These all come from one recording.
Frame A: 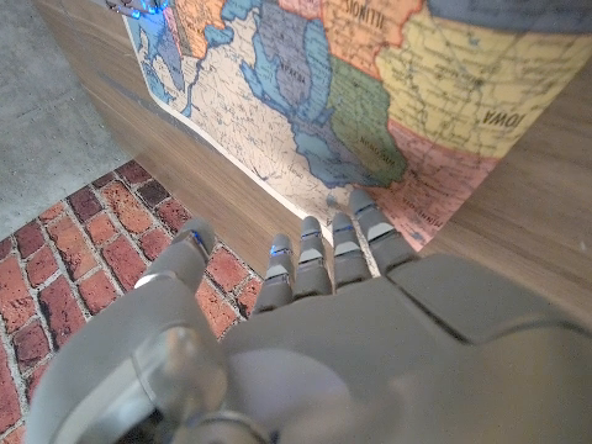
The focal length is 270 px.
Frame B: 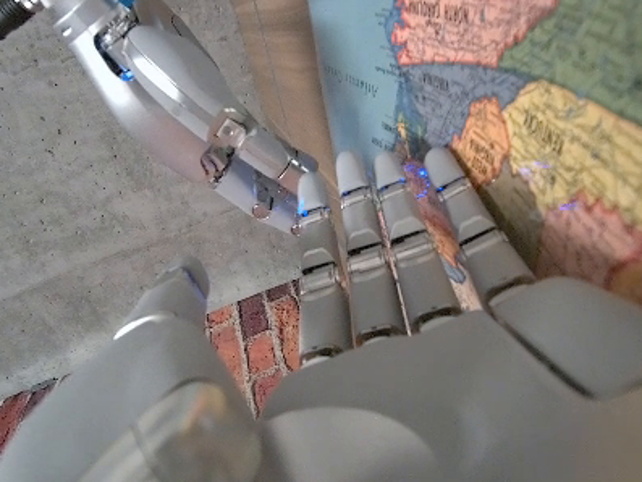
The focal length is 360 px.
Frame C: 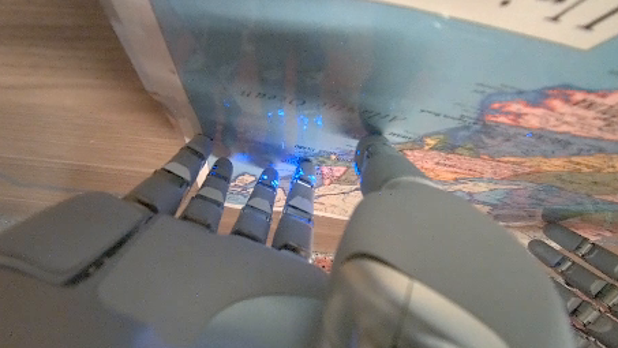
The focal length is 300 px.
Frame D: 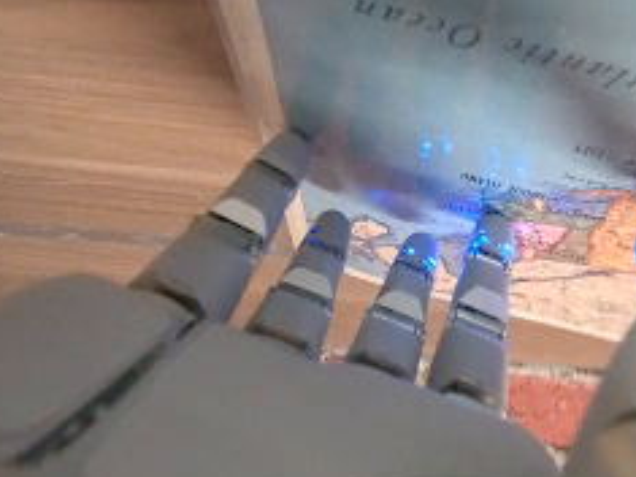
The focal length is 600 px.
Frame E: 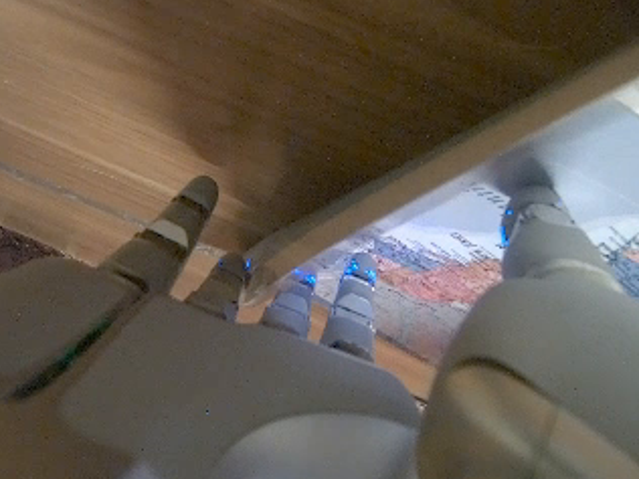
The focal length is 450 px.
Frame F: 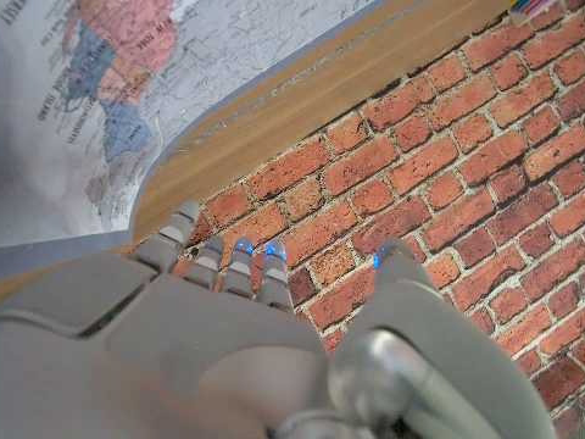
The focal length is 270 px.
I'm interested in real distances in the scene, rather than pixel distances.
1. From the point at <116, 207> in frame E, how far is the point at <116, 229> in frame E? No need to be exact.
3 cm.
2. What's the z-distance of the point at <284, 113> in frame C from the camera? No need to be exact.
14 cm.
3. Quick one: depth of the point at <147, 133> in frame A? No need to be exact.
48 cm.
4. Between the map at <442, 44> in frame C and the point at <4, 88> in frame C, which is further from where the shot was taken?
The point at <4, 88> in frame C.
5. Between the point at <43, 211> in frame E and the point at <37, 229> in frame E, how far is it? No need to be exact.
5 cm.
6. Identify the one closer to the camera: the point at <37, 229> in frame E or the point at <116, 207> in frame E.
The point at <116, 207> in frame E.
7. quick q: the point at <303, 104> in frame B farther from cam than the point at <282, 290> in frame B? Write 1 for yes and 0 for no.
0
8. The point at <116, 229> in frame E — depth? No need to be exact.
25 cm.
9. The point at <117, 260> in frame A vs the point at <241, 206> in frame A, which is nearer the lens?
The point at <241, 206> in frame A.
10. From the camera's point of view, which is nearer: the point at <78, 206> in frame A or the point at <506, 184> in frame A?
The point at <506, 184> in frame A.
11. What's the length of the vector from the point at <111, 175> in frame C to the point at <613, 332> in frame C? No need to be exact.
42 cm.
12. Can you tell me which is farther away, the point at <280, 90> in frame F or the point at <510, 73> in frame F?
The point at <510, 73> in frame F.
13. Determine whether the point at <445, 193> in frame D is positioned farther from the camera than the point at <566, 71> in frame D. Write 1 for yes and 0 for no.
1
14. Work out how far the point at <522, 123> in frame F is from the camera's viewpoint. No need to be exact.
71 cm.
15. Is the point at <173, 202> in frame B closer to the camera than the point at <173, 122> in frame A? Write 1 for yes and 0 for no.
0
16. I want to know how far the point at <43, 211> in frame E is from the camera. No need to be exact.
27 cm.
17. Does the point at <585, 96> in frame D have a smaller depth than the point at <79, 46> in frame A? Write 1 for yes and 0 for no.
1
